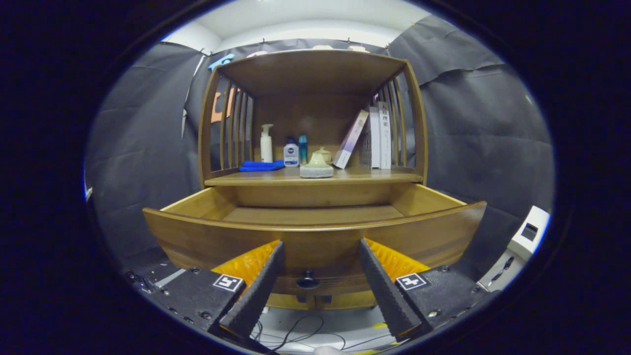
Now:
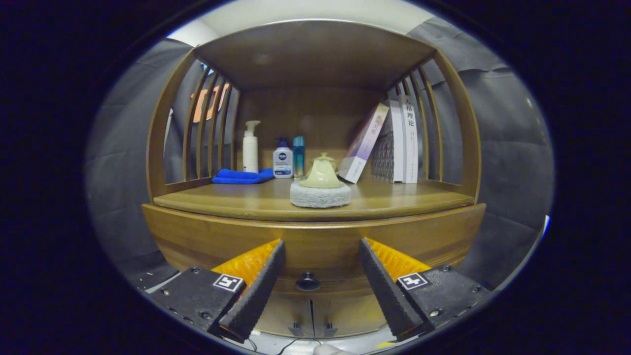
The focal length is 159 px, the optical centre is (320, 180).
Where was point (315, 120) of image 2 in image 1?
[314, 122]
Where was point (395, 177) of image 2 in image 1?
[373, 164]
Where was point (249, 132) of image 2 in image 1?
[265, 133]
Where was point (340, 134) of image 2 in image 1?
[334, 133]
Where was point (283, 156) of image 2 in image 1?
[291, 150]
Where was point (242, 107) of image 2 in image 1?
[256, 112]
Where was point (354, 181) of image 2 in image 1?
[342, 167]
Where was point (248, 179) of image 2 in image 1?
[267, 167]
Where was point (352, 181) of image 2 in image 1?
[341, 167]
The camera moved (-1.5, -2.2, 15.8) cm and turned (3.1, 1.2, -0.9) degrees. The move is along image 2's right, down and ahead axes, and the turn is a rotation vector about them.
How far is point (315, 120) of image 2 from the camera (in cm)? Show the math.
In image 1: (314, 122)
Lens distortion: too large to triangulate
Depth: about 47.9 cm
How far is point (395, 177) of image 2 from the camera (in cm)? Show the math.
In image 1: (373, 164)
Lens distortion: too large to triangulate
Depth: about 34.8 cm
